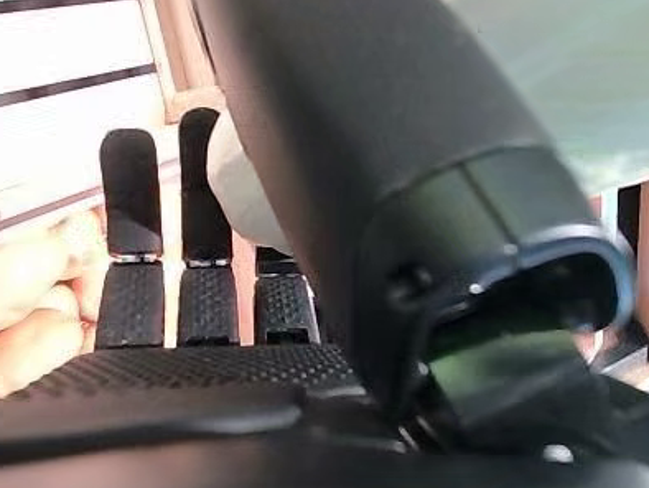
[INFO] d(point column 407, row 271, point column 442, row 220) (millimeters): 7
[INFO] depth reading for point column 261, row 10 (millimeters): 70
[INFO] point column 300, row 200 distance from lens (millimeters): 67
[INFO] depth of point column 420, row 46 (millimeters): 64
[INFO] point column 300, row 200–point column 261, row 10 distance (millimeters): 29
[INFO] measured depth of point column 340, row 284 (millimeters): 63
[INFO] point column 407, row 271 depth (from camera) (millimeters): 57
